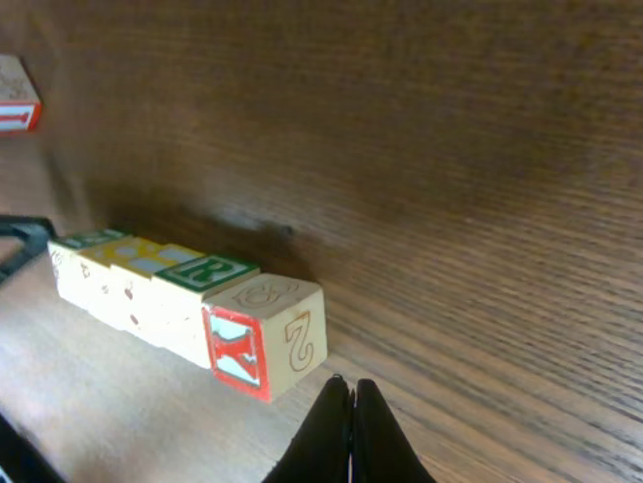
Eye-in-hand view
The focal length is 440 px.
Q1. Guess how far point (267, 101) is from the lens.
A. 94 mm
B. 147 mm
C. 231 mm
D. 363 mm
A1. B

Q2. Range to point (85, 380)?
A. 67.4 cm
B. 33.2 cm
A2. B

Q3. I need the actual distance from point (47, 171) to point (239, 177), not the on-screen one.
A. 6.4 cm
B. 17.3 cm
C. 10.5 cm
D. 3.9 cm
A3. B

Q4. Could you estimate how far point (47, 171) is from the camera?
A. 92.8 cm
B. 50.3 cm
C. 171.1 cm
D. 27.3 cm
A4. D

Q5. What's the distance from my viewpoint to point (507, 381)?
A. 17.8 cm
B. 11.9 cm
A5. B

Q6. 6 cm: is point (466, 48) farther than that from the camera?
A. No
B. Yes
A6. B

